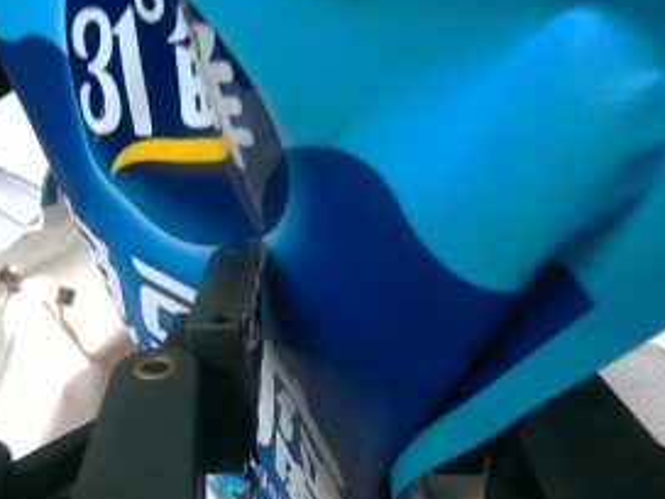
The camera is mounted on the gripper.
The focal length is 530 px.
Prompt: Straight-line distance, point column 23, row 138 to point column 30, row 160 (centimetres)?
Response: Approximately 5 centimeters.

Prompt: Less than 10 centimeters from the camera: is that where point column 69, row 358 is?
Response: No

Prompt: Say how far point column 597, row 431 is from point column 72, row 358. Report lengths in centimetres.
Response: ~21 centimeters

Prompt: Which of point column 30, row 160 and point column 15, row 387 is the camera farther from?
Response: It's point column 30, row 160.

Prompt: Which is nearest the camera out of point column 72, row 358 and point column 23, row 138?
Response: Should be point column 72, row 358.

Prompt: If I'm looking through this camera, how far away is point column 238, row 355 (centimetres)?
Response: Its depth is about 7 centimeters.

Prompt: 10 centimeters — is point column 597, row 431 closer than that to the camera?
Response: Yes

